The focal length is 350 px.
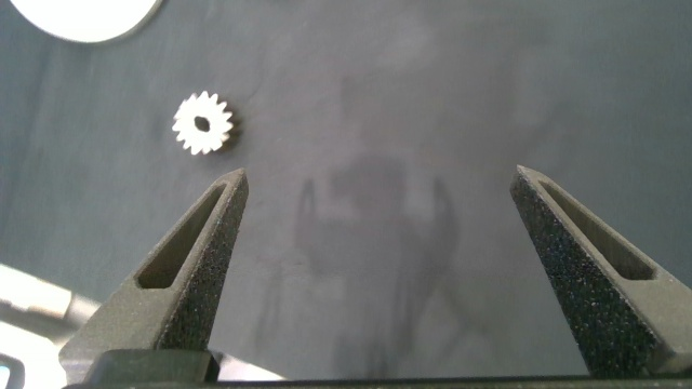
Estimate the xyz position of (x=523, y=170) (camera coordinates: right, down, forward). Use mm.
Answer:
(58, -8, 117)

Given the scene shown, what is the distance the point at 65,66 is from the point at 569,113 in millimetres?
402

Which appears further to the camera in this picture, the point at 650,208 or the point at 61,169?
the point at 61,169

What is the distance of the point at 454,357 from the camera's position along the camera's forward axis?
0.963 ft

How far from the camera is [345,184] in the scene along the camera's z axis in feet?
0.928

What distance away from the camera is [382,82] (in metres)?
0.272

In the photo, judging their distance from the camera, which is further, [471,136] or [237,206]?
[471,136]

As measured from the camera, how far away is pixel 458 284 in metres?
0.287

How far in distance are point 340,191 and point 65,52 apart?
0.818 ft

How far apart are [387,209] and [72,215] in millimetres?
267

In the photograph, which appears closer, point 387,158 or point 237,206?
point 237,206

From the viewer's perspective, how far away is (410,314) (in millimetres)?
292

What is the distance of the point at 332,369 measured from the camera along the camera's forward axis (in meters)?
0.301

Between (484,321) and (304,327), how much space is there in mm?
151

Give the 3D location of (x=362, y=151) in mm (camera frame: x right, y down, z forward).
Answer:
(9, -34, 279)

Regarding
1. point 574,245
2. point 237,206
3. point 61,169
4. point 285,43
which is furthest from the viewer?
point 61,169

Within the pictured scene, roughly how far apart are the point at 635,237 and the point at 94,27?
455 mm

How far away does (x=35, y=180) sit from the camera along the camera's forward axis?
295 millimetres

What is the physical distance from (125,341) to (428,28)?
27.3 cm

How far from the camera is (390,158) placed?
27.8 centimetres

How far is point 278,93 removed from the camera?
27.7 centimetres

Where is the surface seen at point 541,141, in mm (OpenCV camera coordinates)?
(148, -42, 271)

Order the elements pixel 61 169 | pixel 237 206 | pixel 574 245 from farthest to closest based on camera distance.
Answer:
pixel 61 169 → pixel 237 206 → pixel 574 245
